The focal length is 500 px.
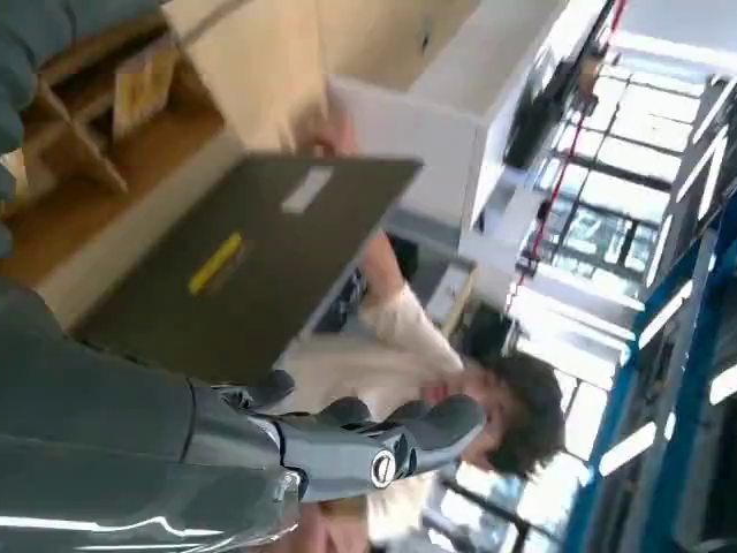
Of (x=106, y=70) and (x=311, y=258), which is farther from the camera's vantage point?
(x=311, y=258)

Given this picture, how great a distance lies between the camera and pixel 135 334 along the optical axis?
443 millimetres

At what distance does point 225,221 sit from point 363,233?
0.170 meters

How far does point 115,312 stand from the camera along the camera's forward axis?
18.70 inches

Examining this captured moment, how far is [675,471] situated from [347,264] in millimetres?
4163

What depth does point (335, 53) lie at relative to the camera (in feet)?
2.311

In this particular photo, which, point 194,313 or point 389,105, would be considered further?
point 389,105

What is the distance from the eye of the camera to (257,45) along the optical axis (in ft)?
1.829

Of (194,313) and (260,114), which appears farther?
(260,114)

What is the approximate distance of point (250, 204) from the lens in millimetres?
528

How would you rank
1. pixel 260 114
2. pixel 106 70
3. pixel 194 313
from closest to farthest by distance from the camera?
1. pixel 106 70
2. pixel 194 313
3. pixel 260 114

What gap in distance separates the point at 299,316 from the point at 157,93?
0.200 metres

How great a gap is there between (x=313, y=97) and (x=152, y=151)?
0.386 meters

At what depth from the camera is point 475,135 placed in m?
0.652

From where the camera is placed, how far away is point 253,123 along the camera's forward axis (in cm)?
60.6

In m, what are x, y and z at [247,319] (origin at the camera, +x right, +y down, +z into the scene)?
(-0.102, 0.036, 0.412)

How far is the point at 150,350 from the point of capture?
42.5 cm

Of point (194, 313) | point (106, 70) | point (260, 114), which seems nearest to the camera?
point (106, 70)

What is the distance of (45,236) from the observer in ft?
0.999

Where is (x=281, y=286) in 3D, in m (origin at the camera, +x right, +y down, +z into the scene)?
(-0.075, 0.008, 0.426)

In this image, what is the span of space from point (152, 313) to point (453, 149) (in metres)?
0.445

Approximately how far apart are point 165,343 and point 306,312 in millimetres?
133

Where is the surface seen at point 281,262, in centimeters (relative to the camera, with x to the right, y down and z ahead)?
(-7.9, -1.3, 44.8)
